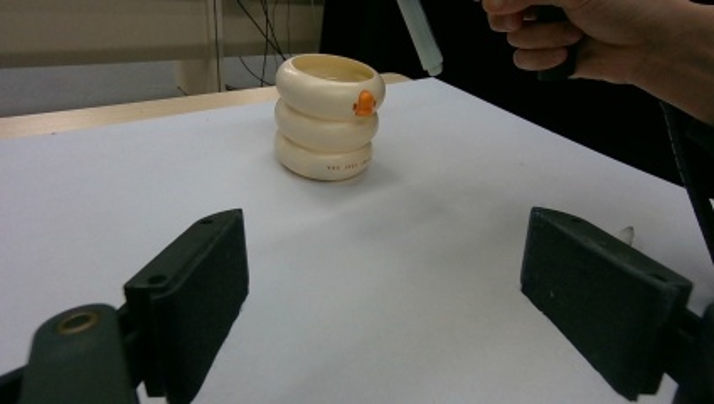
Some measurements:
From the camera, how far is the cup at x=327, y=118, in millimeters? 320 mm
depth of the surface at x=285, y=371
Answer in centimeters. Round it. 21 cm
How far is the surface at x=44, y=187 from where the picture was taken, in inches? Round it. 12 in
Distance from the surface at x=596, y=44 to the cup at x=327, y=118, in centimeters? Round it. 21 cm
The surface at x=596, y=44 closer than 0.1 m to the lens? no
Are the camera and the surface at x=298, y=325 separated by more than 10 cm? yes
